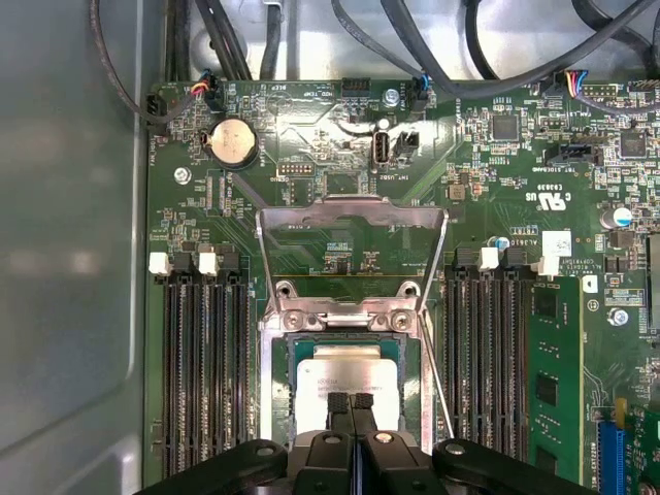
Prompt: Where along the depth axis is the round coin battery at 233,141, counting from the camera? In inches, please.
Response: That's 7.1 in.

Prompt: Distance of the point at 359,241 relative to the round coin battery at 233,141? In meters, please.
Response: Around 0.071 m, point to point.

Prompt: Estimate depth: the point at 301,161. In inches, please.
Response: About 7.3 in from the camera.

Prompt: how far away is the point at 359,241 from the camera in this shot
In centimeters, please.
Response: Maybe 18.3 cm.

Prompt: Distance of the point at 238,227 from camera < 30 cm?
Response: Yes.

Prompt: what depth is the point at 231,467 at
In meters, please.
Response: Close to 0.096 m.

